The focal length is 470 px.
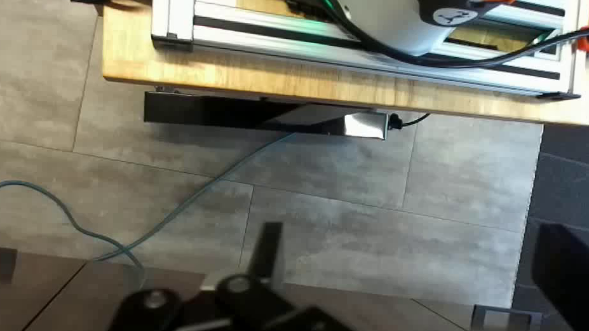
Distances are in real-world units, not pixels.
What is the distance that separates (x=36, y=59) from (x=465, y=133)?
1242 mm

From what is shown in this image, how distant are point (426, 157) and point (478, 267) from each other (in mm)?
424

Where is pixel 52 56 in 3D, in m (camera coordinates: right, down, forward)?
(-0.604, -0.271, 1.221)

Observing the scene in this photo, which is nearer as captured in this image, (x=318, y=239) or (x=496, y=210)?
(x=318, y=239)

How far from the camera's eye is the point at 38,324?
0.760 meters

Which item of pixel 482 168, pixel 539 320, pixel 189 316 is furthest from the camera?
pixel 482 168

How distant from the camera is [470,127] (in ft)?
4.939

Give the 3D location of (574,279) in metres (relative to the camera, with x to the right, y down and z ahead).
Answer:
(0.081, 0.033, 0.129)

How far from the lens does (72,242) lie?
1.228m

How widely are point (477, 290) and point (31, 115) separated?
1.421m

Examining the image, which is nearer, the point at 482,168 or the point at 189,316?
the point at 189,316

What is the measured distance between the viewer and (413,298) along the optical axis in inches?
55.61

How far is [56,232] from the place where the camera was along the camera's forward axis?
4.002ft

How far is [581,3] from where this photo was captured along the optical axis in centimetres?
48.8

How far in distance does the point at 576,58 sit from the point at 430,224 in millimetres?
1049

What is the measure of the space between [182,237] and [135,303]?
1227 mm

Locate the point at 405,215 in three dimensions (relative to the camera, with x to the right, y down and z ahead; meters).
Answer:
(0.352, 0.160, 1.456)

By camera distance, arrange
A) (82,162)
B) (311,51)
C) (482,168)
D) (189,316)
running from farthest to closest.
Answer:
(482,168)
(82,162)
(311,51)
(189,316)

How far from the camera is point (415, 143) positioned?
57.49 inches

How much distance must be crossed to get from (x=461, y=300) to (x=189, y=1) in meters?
1.416

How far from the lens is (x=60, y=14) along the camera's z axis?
1.225 metres

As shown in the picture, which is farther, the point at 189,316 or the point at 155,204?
the point at 155,204

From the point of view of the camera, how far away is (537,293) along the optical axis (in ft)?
5.171
